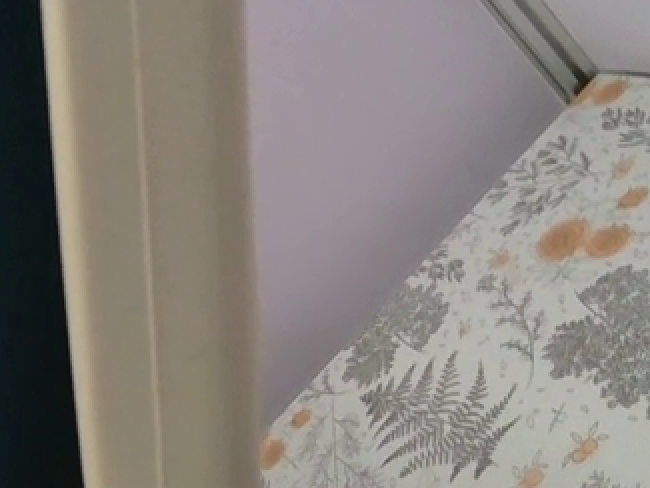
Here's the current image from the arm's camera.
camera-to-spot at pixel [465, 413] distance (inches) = 23.5
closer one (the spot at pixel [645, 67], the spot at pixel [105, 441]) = spot at pixel [105, 441]
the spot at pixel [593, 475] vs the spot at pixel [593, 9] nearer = spot at pixel [593, 475]
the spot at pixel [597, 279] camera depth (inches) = 23.7
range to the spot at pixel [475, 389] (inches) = 23.9
